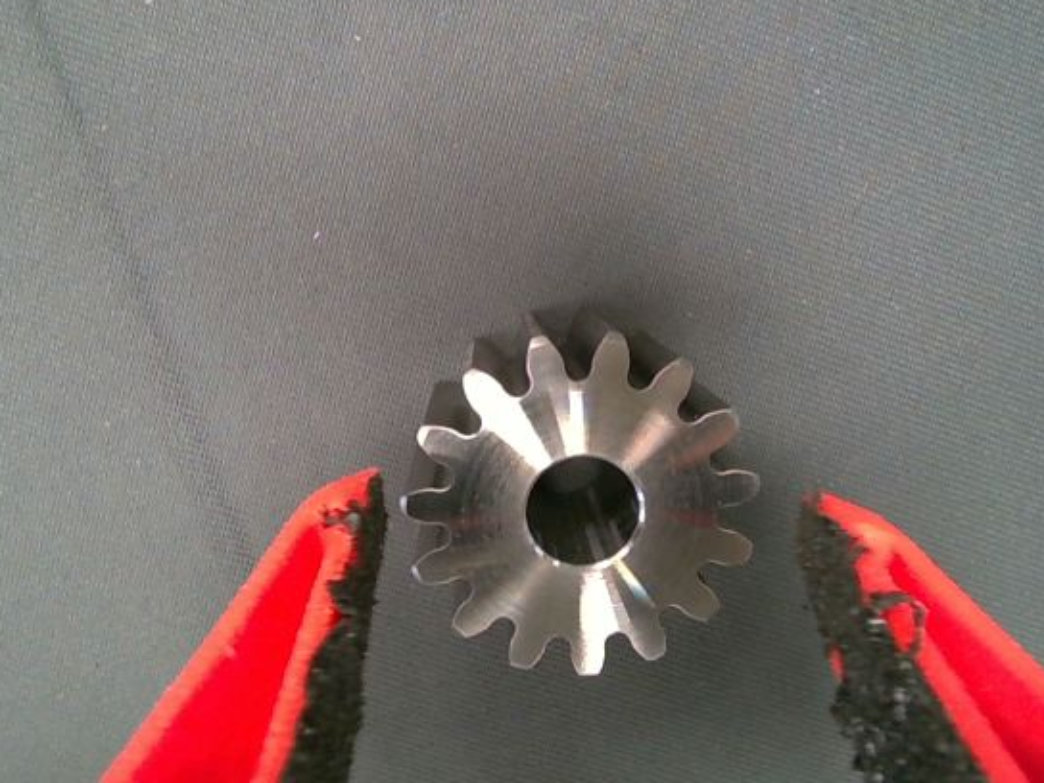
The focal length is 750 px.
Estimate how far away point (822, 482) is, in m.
0.141
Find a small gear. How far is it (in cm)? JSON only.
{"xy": [545, 465], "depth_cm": 9.3}
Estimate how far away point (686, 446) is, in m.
0.094
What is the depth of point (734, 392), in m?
0.136
